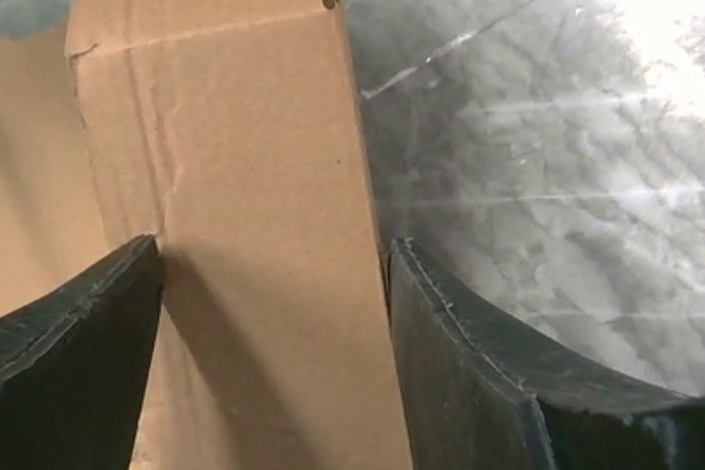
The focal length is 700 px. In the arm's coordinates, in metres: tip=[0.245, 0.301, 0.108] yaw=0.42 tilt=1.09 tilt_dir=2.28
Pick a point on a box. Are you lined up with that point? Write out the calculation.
Box: pixel (186, 114)
Spot straight below the gripper: (271, 254)
Offset right in the image ≈ -0.009 m
Offset up in the image ≈ 0.028 m
Image right, in the arm's axes = (cos(yaw), sin(yaw)) = (cos(0.42), sin(0.42)) = (0.913, 0.408)
Image up, in the arm's axes = (-sin(yaw), cos(yaw)) = (-0.408, 0.913)
Move = offset right * image right + offset up * image up = -0.009 * (0.913, 0.408) + 0.028 * (-0.408, 0.913) = (-0.020, 0.022) m
Target = tip + move = (0.245, 0.301) + (-0.020, 0.022) = (0.225, 0.323) m
Distance to move = sqrt((-0.020)^2 + 0.022^2) = 0.030 m
Lined up (within 0.02 m)? 0.030 >= 0.02, so no
